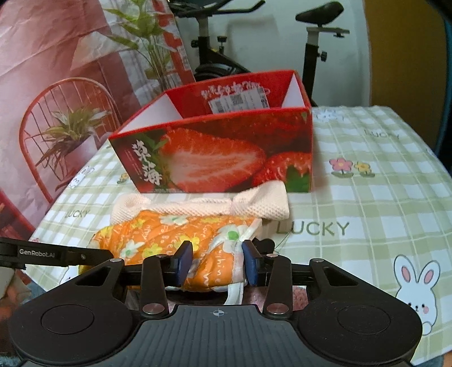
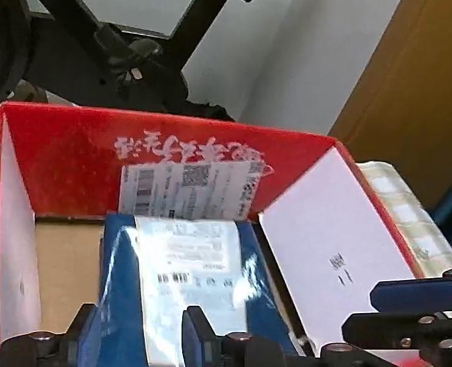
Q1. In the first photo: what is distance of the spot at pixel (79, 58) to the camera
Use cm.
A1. approx. 51.1 centimeters

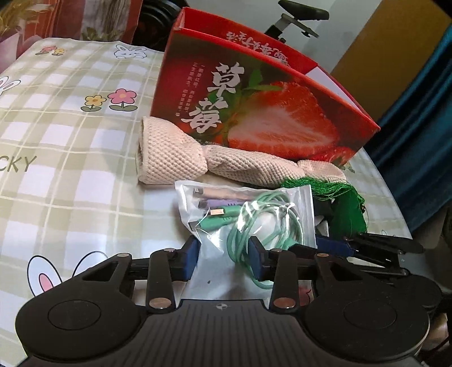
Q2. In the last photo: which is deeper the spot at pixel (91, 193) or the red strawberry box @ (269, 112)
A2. the red strawberry box @ (269, 112)

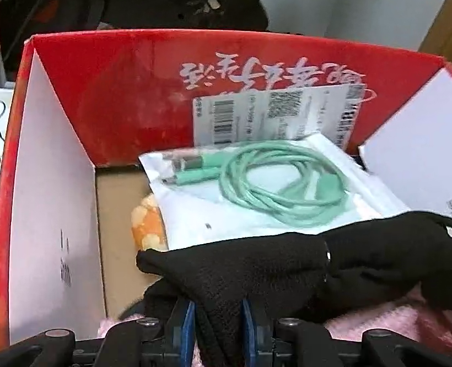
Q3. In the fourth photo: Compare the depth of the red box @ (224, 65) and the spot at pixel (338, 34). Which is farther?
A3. the spot at pixel (338, 34)

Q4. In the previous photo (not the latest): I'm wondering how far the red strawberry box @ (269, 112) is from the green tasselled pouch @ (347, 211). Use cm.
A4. approx. 15.4 centimeters

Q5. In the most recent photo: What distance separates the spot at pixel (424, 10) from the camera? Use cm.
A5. approx. 69.7 centimeters

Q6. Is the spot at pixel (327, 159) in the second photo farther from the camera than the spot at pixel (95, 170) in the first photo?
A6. no

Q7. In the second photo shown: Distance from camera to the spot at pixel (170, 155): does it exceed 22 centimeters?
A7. yes

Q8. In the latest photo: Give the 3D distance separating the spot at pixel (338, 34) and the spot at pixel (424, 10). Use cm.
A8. approx. 48.9 centimeters

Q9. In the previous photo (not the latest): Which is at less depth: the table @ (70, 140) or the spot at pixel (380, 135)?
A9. the table @ (70, 140)

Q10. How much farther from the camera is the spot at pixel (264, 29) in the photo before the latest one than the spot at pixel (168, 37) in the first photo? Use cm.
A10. 16.8 centimeters

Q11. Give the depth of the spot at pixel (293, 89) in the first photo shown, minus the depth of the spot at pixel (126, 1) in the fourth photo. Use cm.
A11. -61.1 centimeters

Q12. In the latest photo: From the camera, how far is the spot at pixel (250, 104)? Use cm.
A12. approx. 28.5 centimeters

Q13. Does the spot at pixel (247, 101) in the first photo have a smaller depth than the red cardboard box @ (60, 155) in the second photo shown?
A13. no

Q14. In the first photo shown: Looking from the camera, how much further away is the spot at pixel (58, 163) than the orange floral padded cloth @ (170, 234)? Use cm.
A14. approx. 39.8 centimeters

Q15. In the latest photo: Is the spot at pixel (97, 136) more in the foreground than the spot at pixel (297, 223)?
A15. no

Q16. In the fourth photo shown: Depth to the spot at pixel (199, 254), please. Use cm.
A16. approx. 15.4 centimeters

